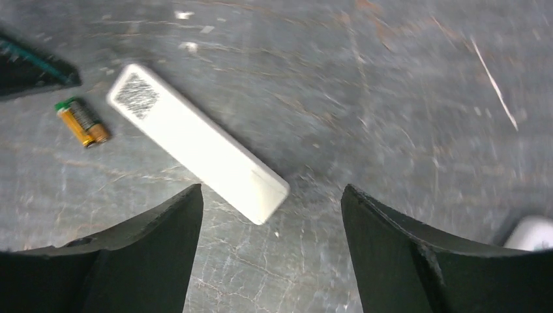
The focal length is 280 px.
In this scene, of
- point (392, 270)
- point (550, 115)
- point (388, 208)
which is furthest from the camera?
point (550, 115)

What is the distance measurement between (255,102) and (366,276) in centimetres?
14.7

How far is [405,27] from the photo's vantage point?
0.197 meters

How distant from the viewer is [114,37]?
223 millimetres

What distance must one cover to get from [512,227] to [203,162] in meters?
0.227

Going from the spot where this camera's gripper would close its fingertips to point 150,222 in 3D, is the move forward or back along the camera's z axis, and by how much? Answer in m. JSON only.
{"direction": "back", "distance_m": 0.056}

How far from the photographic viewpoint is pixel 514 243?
19.4 centimetres

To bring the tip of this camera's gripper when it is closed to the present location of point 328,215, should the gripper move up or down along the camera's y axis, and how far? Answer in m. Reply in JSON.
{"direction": "down", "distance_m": 0.028}

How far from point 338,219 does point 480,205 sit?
0.102 m

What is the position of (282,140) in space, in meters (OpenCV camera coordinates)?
(0.006, -0.013, 0.215)

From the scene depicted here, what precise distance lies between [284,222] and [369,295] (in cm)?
11.8

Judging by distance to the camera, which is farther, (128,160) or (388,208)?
(128,160)

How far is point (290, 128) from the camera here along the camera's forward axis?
213 mm

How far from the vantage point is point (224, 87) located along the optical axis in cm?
21.6

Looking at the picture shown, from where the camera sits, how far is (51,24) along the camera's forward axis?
22.9cm

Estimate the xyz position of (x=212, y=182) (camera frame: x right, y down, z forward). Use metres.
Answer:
(-0.044, 0.018, 0.202)

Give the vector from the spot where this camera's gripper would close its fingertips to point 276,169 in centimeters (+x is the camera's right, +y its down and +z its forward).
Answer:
(0.2, -0.7, 6.8)

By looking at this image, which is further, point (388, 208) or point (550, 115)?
point (550, 115)

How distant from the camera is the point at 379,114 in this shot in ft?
0.671

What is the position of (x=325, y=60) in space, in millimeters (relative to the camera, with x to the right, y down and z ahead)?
(37, -71, 206)

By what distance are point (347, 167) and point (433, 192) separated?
0.064 meters

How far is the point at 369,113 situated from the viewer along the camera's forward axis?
0.674ft

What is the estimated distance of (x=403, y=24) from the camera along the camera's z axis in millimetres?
197

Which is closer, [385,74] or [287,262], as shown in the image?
[385,74]

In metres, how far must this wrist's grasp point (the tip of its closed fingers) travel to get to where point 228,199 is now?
0.062

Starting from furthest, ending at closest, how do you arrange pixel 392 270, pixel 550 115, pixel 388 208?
pixel 550 115 → pixel 388 208 → pixel 392 270

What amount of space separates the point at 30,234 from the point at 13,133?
90 mm
